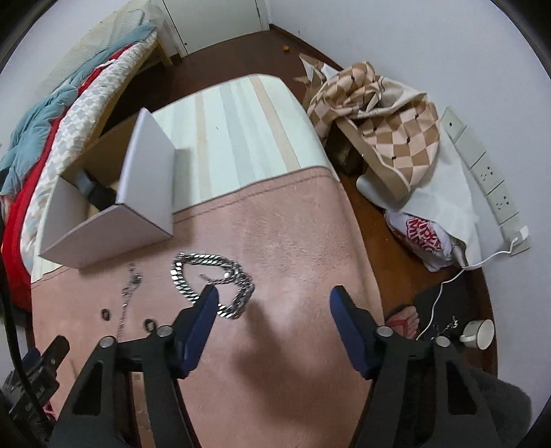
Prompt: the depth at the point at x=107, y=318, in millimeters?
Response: 159 millimeters

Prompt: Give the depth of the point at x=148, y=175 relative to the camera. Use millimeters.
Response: 152 millimeters

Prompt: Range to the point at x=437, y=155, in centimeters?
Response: 43.0 centimeters

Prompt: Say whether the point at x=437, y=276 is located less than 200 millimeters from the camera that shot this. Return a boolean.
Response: false

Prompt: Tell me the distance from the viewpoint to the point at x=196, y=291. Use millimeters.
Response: 158 millimeters

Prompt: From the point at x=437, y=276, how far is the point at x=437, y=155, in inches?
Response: 14.0 inches

